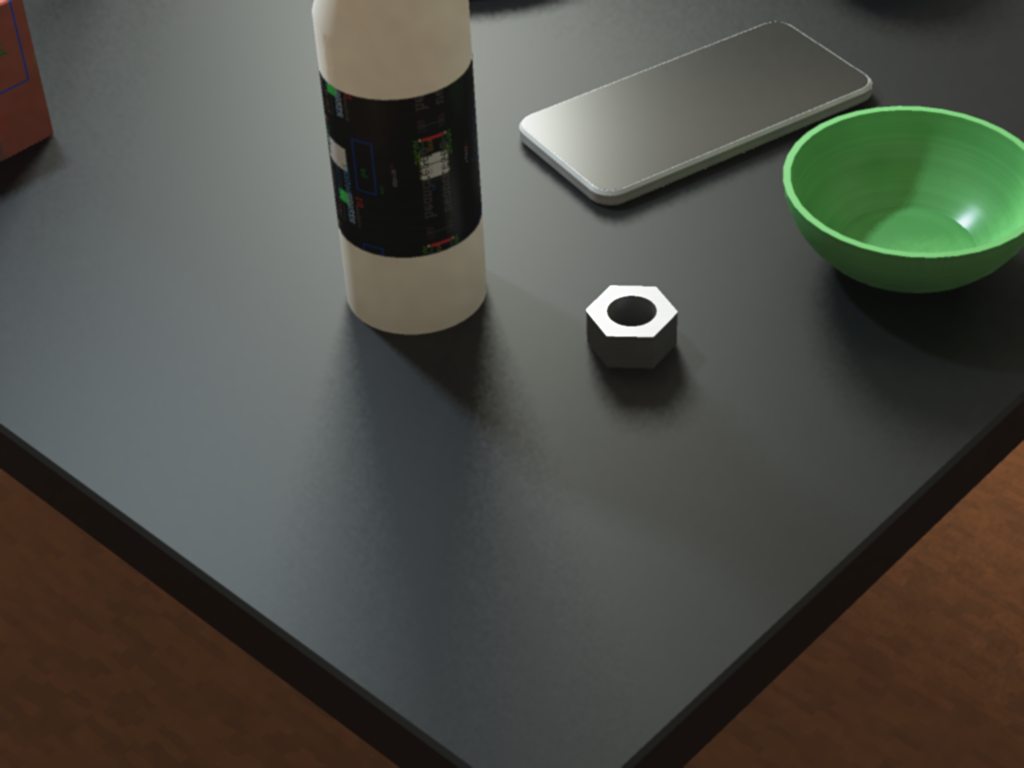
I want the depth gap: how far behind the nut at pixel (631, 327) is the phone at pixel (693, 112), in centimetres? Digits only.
13.2
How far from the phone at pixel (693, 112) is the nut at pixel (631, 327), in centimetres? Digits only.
17.2
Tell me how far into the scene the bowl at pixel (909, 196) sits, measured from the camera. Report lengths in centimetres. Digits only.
86.2
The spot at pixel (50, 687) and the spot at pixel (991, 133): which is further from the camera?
spot at pixel (50, 687)
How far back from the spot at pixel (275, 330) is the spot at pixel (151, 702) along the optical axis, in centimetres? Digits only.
89.8
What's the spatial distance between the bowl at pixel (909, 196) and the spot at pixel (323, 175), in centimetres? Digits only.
26.6
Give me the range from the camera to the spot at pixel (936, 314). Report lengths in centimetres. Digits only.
81.0
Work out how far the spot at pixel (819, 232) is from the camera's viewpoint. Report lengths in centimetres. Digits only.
79.4
